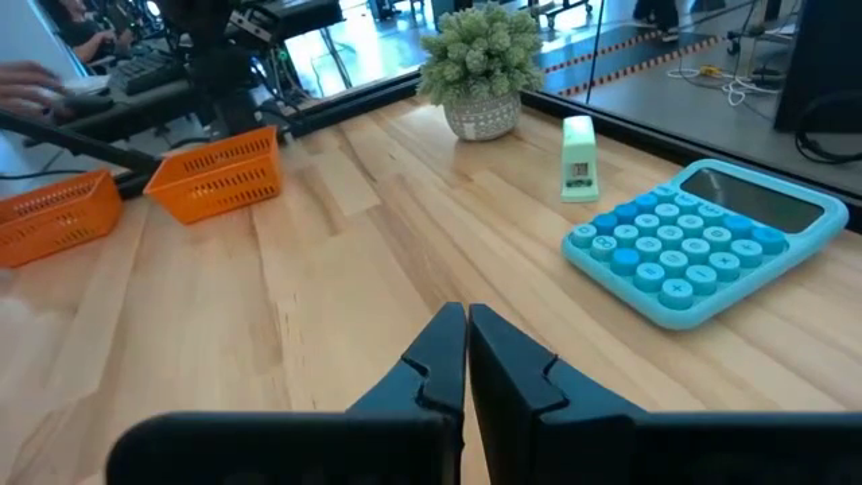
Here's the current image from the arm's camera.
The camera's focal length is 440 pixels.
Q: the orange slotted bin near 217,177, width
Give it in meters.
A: The orange slotted bin near 217,177: about 0.145 m.
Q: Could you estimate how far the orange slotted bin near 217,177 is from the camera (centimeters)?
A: That's 50.4 cm.
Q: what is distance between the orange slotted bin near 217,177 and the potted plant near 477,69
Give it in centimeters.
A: Best guess: 31.9 cm.
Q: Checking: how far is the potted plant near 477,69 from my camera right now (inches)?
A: Somewhere near 18.1 in.
